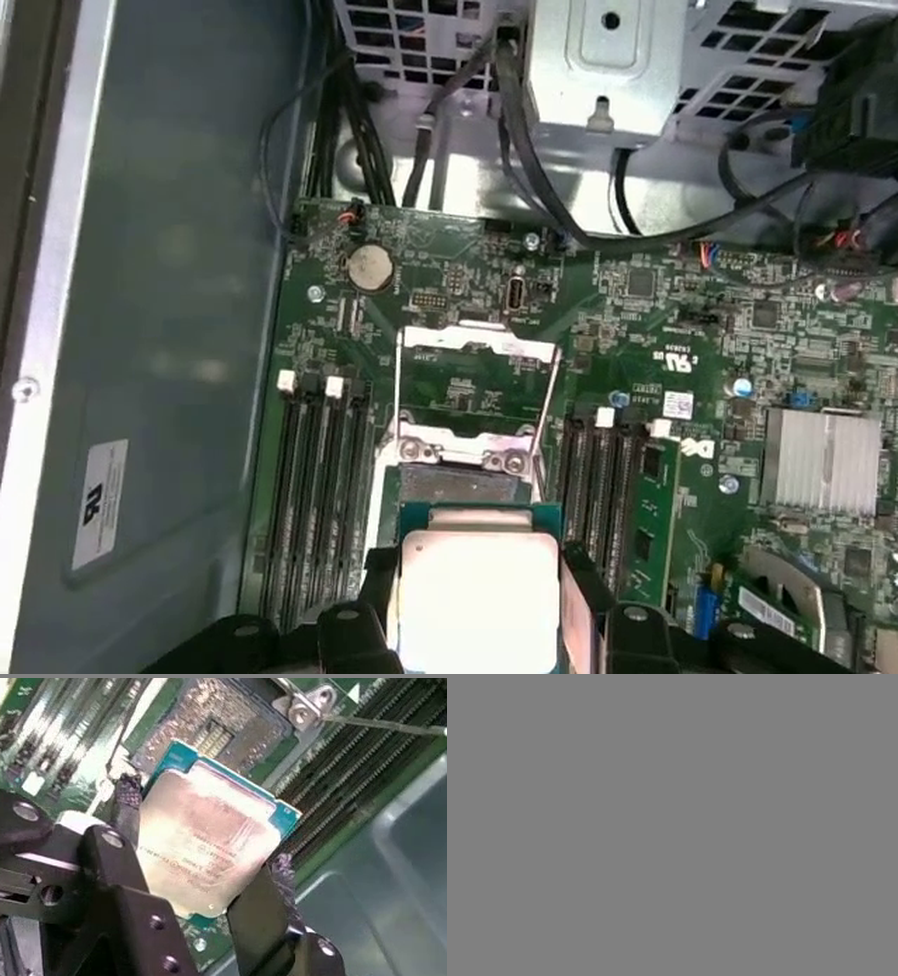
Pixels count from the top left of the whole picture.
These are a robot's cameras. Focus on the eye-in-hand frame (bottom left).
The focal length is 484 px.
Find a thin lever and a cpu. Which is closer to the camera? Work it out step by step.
Thin lever: at (390, 724), depth ≈ 21.6 cm
Cpu: at (208, 842), depth ≈ 14.5 cm
Compare the depths: 14.5 < 21.6
Answer: cpu
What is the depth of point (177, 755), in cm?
13.6
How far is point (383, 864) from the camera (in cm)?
22.5
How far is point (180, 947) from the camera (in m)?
0.084
